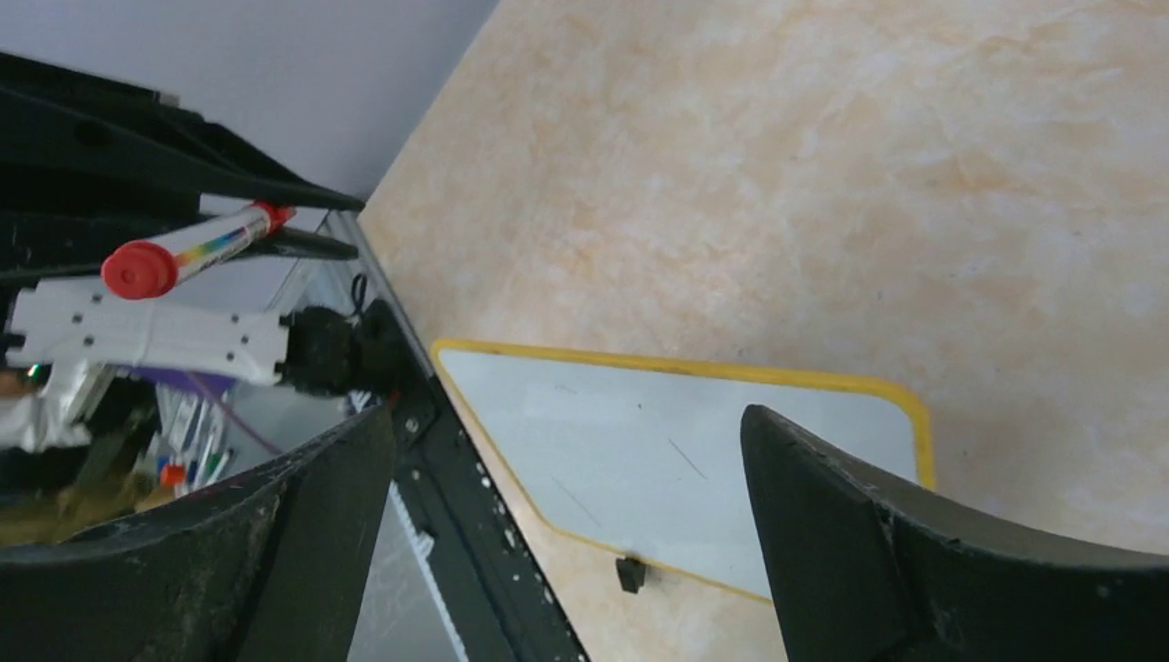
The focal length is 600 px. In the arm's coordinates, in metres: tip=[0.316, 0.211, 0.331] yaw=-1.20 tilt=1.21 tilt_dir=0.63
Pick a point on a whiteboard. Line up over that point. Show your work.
Whiteboard: pixel (611, 428)
Going straight down, the gripper lands at: (842, 466)
Error right in the picture ≈ -0.097 m
Error up in the picture ≈ 0.019 m
Picture right, in the arm's axes = (cos(yaw), sin(yaw)) = (cos(-1.20), sin(-1.20)) = (0.362, -0.932)
Picture up, in the arm's axes = (-sin(yaw), cos(yaw)) = (0.932, 0.362)
Move = error right * picture right + error up * picture up = -0.097 * (0.362, -0.932) + 0.019 * (0.932, 0.362) = (-0.017, 0.097) m
New position = tip + move = (0.316, 0.211) + (-0.017, 0.097) = (0.299, 0.308) m
Length of the move = sqrt((-0.017)^2 + 0.097^2) = 0.098 m
Already lined up (within 0.02 m)? 0.098 >= 0.02, so no
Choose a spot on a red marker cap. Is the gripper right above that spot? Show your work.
Red marker cap: pixel (139, 269)
Going straight down, the gripper lands at: (842, 466)
Error right in the picture ≈ -0.035 m
Error up in the picture ≈ 0.021 m
Picture right, in the arm's axes = (cos(yaw), sin(yaw)) = (cos(-1.20), sin(-1.20)) = (0.362, -0.932)
Picture up, in the arm's axes = (-sin(yaw), cos(yaw)) = (0.932, 0.362)
Move = error right * picture right + error up * picture up = -0.035 * (0.362, -0.932) + 0.021 * (0.932, 0.362) = (0.007, 0.040) m
New position = tip + move = (0.316, 0.211) + (0.007, 0.040) = (0.323, 0.251) m
Length of the move = sqrt(0.007^2 + 0.040^2) = 0.041 m
Lined up (within 0.02 m)? 0.041 >= 0.02, so no
